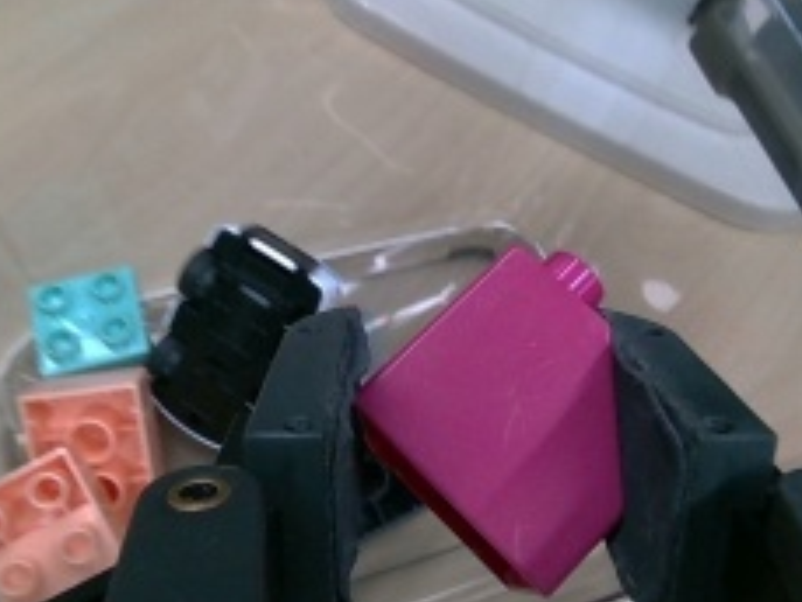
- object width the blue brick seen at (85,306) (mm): 33
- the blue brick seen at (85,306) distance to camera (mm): 232
